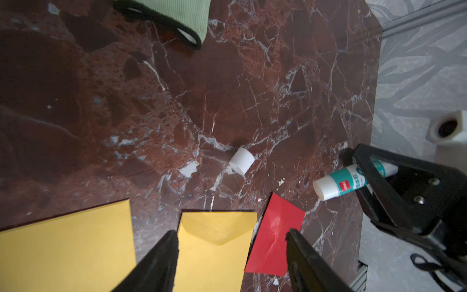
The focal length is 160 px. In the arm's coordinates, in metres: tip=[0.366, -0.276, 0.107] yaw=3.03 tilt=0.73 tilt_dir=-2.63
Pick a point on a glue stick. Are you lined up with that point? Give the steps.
Glue stick: at (338, 184)
Spot straight below the gripper: (179, 191)
Offset right in the picture ~ 0.136 m
Offset up in the picture ~ 0.005 m
Picture right, in the arm's axes = (cos(yaw), sin(yaw)) = (cos(3.03), sin(3.03)) = (-0.994, 0.111)
Picture up, in the arm's axes = (-sin(yaw), cos(yaw)) = (-0.111, -0.994)
Move = offset right * picture right + offset up * picture up = 0.136 * (-0.994, 0.111) + 0.005 * (-0.111, -0.994) = (-0.136, 0.010) m
New position = tip + move = (0.366, -0.276) + (-0.136, 0.010) = (0.230, -0.266) m
Length of the move = sqrt((-0.136)**2 + 0.010**2) = 0.136 m
Lined up (within 0.02 m)? 0.136 >= 0.02, so no
